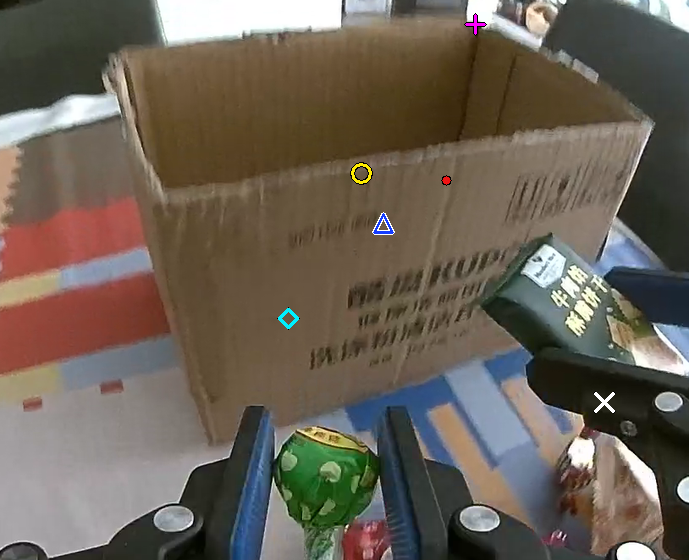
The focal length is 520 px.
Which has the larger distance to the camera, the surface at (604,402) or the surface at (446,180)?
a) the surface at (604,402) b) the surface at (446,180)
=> b) the surface at (446,180)
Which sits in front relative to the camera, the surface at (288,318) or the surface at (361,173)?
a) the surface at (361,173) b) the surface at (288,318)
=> a) the surface at (361,173)
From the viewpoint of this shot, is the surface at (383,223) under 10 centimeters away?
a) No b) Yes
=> a) No
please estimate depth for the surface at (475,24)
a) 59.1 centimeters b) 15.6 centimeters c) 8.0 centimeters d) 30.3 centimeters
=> d) 30.3 centimeters
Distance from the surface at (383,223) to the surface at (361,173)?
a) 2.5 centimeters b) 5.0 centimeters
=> a) 2.5 centimeters
